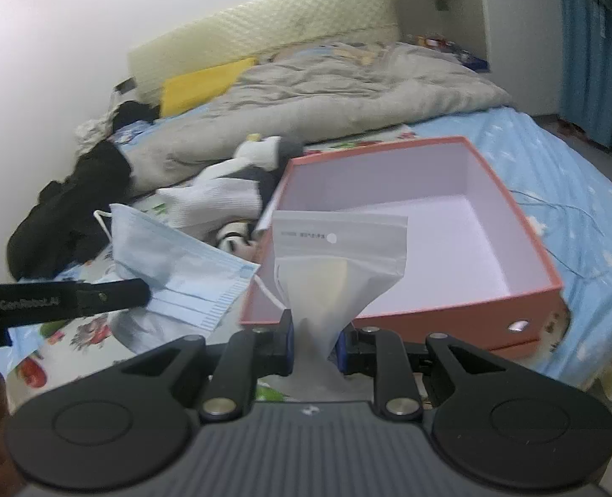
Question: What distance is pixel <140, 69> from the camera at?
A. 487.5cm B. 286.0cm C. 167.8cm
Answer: C. 167.8cm

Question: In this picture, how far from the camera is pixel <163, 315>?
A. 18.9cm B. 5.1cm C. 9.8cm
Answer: A. 18.9cm

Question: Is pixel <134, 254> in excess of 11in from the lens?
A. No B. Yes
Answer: A. No

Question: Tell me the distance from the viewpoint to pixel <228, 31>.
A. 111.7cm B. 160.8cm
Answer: B. 160.8cm

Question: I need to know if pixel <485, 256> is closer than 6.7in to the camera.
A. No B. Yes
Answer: A. No

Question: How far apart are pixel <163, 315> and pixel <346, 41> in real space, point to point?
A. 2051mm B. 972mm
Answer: A. 2051mm

